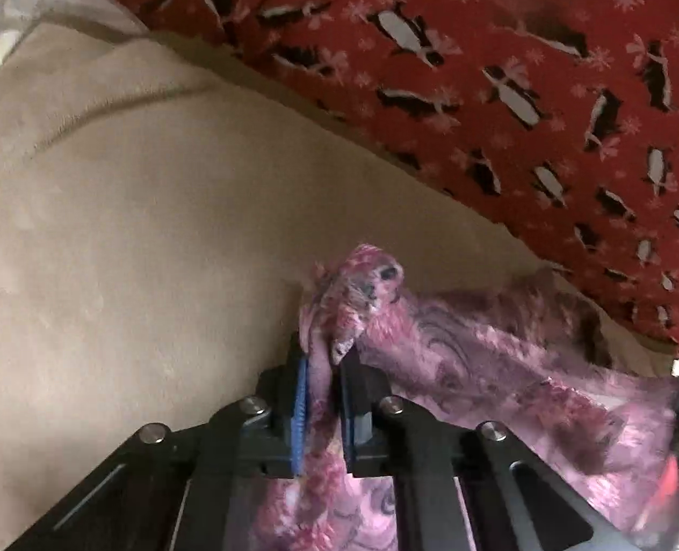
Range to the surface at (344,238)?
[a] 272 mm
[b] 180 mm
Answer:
[b] 180 mm
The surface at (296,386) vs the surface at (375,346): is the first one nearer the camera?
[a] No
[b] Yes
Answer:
[b] Yes
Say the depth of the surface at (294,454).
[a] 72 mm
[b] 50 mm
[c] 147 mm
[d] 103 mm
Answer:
[a] 72 mm
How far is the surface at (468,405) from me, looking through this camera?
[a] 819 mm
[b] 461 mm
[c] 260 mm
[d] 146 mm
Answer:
[d] 146 mm
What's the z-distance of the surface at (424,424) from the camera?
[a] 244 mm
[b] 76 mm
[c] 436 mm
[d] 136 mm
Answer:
[b] 76 mm
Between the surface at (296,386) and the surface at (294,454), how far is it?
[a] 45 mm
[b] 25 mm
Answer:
[b] 25 mm
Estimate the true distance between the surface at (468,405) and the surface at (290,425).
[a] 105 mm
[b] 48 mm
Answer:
[a] 105 mm
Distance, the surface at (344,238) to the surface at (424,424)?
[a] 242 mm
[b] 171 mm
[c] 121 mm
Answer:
[c] 121 mm
